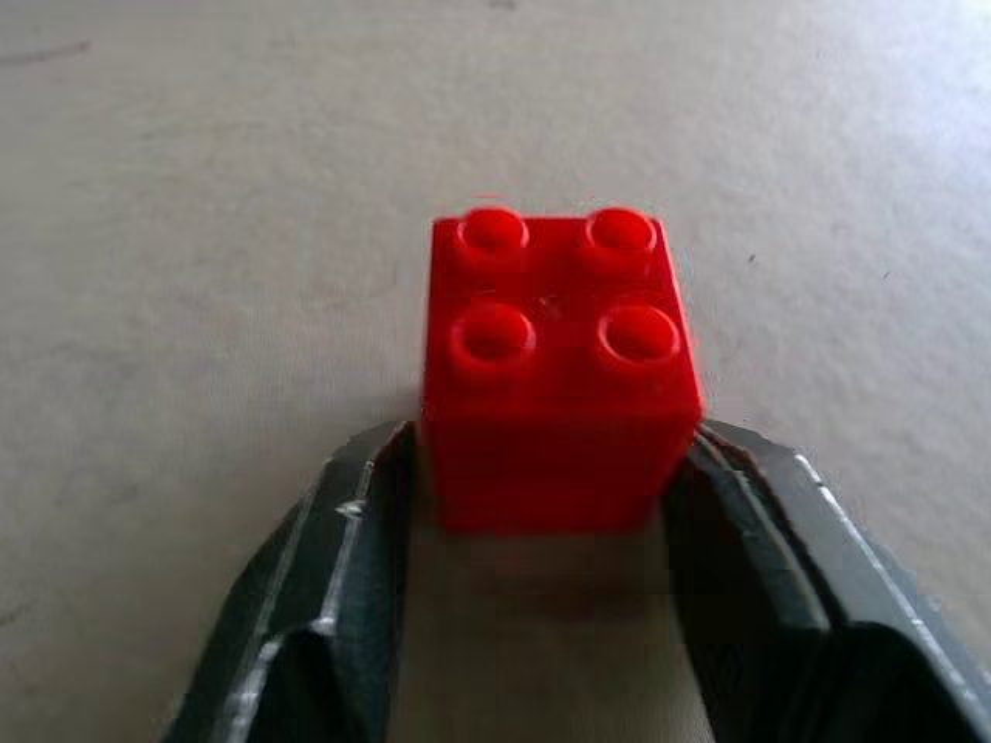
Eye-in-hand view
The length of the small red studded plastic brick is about two inches.
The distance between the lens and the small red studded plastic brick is three inches.
